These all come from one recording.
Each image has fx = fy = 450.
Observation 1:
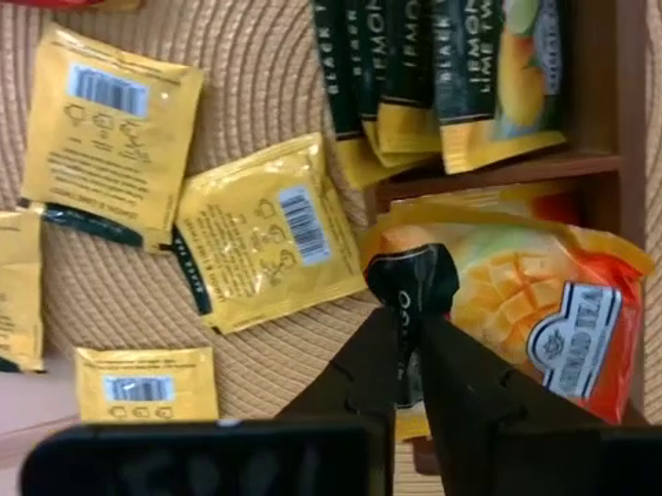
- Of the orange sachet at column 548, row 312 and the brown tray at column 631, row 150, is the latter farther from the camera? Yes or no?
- Yes
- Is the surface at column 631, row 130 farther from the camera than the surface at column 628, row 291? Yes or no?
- Yes
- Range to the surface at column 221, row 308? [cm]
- Roughly 19.2 centimetres.
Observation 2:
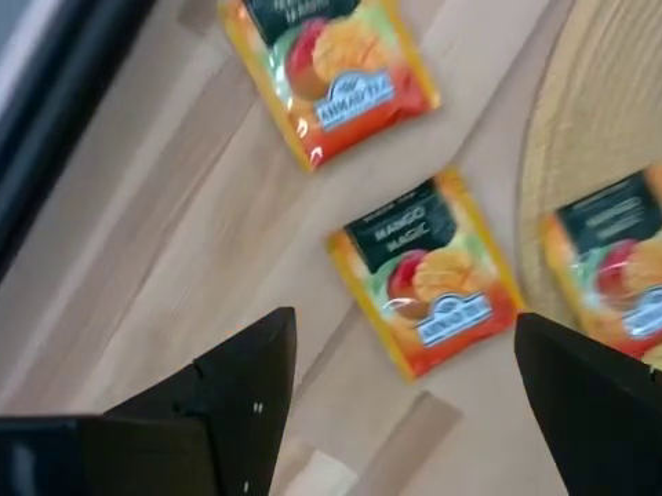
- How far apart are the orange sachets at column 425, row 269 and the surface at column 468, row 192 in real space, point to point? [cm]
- They're about 3.8 centimetres apart.
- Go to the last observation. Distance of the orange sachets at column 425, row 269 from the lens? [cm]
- It's 19.0 centimetres away.
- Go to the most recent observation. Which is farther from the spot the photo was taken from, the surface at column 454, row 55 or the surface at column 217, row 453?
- Farther: the surface at column 454, row 55
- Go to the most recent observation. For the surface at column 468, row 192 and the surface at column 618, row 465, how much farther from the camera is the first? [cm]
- by 12.1 centimetres
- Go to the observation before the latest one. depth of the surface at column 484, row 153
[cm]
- 10.8 centimetres, roughly.
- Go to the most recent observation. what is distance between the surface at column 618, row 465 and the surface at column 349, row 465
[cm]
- Approximately 16.4 centimetres.
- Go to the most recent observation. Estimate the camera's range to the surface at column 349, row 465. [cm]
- Roughly 21.0 centimetres.
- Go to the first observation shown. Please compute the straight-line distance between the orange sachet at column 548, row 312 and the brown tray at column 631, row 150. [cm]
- roughly 6.4 centimetres
